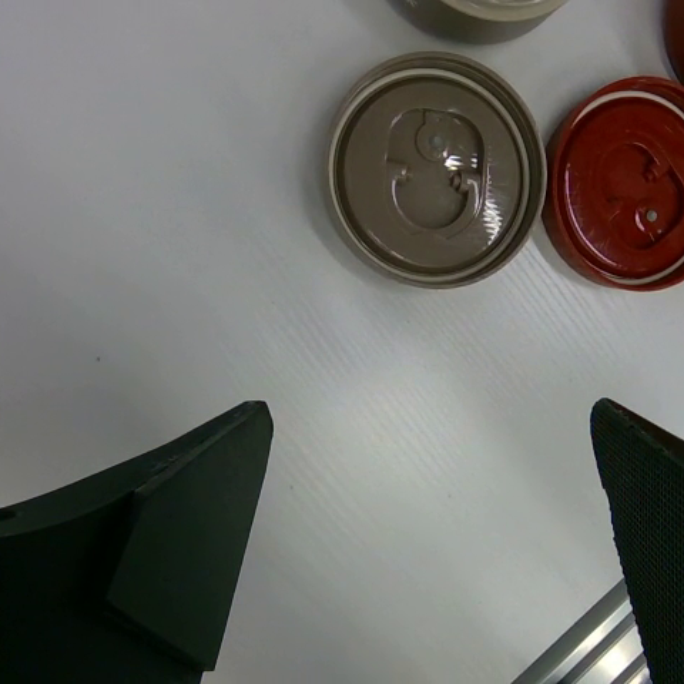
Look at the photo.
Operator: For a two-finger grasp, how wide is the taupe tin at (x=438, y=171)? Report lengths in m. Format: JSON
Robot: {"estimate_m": 0.113}
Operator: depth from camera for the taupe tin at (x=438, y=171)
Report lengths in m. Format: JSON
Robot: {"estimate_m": 0.289}
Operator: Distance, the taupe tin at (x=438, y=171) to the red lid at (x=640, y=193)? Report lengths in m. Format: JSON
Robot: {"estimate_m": 0.122}
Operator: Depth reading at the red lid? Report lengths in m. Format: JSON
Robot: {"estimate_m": 0.320}
